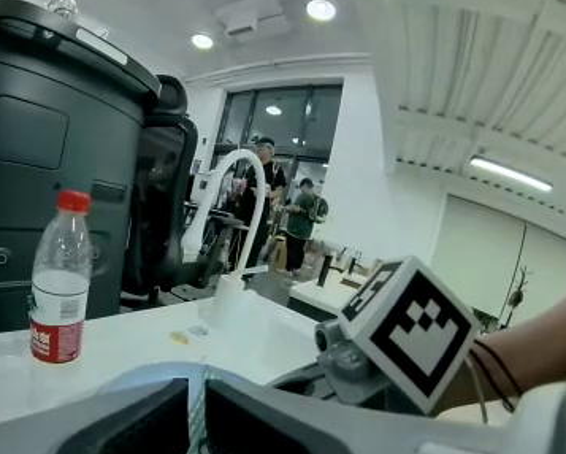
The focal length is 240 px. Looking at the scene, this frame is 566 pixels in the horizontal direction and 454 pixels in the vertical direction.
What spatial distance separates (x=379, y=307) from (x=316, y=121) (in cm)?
631.1

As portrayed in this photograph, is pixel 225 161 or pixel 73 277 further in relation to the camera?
pixel 225 161

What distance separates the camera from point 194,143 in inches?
30.91

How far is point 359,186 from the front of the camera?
5006mm

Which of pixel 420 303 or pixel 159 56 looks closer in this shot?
pixel 420 303

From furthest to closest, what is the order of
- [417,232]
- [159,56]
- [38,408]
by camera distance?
[159,56] → [417,232] → [38,408]

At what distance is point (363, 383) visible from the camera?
12.7 cm

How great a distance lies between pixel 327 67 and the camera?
17.831 feet

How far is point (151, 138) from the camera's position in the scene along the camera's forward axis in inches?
30.85

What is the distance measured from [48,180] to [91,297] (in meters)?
0.332

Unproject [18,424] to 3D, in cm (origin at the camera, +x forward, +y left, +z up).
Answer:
(2.7, 7.4, -5.9)

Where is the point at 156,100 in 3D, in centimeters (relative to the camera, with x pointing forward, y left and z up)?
(55.9, 31.4, 35.7)

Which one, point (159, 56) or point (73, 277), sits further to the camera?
point (159, 56)

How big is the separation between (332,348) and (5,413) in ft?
1.021

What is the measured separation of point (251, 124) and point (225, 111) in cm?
103.2

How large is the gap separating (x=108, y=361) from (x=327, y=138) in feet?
19.816

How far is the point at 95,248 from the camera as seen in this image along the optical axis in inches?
18.69

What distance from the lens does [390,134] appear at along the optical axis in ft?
11.591

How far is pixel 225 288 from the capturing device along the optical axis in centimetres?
48.1

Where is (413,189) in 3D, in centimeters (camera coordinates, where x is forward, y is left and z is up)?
(469.5, -248.9, 73.3)

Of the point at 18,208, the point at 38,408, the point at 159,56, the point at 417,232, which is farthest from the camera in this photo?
the point at 159,56

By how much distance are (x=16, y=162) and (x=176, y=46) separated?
7.073m

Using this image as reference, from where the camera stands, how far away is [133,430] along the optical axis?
0.156 feet
